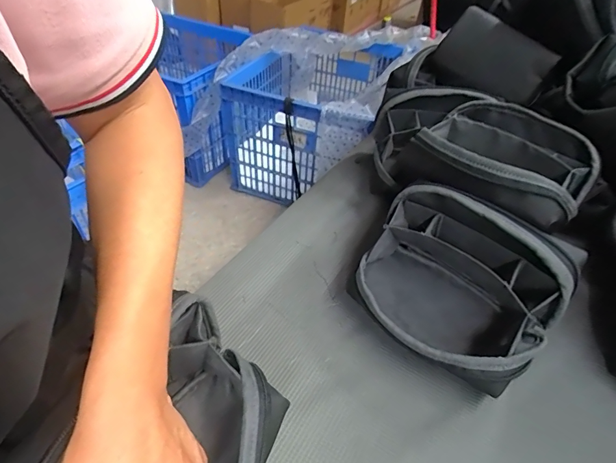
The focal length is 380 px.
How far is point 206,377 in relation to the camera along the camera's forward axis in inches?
11.86

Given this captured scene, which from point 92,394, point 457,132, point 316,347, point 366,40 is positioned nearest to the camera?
point 92,394

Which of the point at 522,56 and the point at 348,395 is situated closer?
the point at 348,395

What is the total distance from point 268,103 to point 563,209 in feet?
4.705

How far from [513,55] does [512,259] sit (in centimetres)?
44.3

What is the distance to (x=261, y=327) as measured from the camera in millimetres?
367

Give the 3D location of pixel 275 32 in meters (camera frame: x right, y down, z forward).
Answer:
(-0.162, -0.981, 1.879)

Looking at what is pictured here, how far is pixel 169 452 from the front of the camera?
0.207 metres

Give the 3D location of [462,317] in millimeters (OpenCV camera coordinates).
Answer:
(144, 80, 355)

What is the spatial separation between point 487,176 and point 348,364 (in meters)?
0.209

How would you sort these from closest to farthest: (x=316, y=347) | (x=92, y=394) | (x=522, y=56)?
(x=92, y=394) < (x=316, y=347) < (x=522, y=56)

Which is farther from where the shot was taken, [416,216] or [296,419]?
[416,216]

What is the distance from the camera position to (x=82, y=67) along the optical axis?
0.210 metres

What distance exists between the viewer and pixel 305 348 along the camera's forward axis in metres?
0.353

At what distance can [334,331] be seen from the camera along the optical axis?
36.7 centimetres

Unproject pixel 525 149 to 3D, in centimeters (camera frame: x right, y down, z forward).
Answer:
(23.1, -8.7, 40.3)

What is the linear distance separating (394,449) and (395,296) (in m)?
0.139

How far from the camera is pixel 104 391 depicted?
194 millimetres

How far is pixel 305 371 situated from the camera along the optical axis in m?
0.338

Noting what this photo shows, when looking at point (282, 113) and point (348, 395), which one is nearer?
point (348, 395)

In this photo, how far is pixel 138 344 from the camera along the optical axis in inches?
8.30

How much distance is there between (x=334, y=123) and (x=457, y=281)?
4.046 ft

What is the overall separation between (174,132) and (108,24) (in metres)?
0.086
